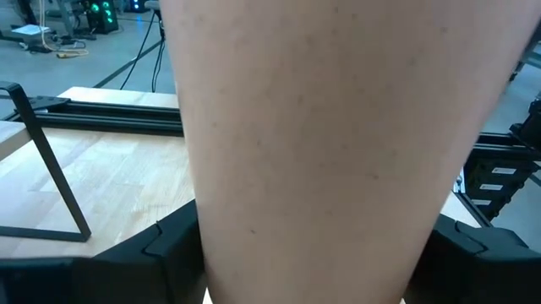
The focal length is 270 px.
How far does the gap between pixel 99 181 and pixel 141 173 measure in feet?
0.180

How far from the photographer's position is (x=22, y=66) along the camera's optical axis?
9.208ft

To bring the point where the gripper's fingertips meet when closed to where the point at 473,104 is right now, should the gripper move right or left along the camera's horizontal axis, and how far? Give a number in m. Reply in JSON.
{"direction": "right", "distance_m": 0.023}

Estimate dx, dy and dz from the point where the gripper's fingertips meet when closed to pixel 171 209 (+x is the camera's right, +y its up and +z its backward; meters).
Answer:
(-0.140, -0.051, -0.239)

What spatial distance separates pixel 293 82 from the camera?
0.042 meters

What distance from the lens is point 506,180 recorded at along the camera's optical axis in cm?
54.4

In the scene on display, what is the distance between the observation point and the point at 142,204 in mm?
351

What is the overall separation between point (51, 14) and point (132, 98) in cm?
429.6

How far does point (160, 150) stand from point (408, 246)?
0.448 m

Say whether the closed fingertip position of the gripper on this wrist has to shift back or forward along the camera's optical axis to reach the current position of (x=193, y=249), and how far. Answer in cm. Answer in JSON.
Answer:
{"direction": "back", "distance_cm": 3.3}

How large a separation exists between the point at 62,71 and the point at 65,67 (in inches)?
4.51

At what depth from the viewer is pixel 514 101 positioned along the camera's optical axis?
280.9 cm

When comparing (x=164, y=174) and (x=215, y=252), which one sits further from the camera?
(x=164, y=174)

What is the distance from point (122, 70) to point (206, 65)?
3.475 metres

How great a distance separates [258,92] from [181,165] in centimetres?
40.7

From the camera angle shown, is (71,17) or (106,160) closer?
(106,160)

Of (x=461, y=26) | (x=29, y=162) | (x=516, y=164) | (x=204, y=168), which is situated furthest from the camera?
(x=516, y=164)

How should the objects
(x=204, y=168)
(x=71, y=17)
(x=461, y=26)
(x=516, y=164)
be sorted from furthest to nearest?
(x=71, y=17) > (x=516, y=164) > (x=204, y=168) > (x=461, y=26)

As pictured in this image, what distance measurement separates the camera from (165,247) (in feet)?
0.206

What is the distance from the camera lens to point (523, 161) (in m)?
0.523

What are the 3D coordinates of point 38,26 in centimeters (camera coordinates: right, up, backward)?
(-287.3, 157.4, -332.5)

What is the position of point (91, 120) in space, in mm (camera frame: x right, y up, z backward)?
(-320, 61, -479)

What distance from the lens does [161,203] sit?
35.7cm

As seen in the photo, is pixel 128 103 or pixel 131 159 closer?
pixel 131 159

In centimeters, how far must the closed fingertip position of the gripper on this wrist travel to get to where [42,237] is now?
33.2

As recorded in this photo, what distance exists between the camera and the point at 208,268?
7.8 cm

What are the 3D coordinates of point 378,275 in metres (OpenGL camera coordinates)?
(0.024, -0.027, -0.062)
